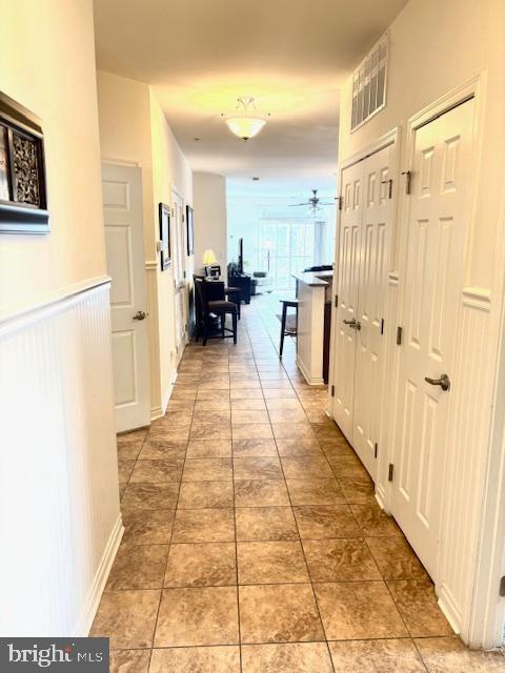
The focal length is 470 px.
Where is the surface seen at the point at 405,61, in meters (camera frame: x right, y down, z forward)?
(0.76, -1.36, 2.34)

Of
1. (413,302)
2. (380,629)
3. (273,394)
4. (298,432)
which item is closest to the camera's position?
(380,629)

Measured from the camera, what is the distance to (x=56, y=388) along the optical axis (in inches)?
59.9

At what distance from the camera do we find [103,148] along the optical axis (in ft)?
11.6

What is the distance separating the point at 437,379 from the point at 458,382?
19cm

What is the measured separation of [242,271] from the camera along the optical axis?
12.2 m

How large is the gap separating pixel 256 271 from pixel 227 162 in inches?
276

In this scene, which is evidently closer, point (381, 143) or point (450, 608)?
point (450, 608)

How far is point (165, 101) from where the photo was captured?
13.1 ft

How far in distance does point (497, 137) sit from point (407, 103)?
0.93 meters

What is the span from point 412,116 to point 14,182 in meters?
1.82

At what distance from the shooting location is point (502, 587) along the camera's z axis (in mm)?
1689

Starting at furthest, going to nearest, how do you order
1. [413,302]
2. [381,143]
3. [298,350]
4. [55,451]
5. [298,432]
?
[298,350], [298,432], [381,143], [413,302], [55,451]

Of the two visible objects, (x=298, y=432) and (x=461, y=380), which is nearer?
(x=461, y=380)

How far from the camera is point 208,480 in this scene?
3.00 m

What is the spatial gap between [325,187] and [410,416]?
925cm

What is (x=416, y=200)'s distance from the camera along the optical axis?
2.22m

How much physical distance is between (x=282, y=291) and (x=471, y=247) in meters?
12.8

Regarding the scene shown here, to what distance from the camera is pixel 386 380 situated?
2617mm

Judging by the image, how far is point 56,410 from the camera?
1.52 metres

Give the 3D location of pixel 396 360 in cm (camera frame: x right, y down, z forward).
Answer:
(75, 12, 247)

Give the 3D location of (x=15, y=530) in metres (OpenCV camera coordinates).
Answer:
(-0.60, 0.49, 1.19)

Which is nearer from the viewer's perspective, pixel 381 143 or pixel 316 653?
pixel 316 653
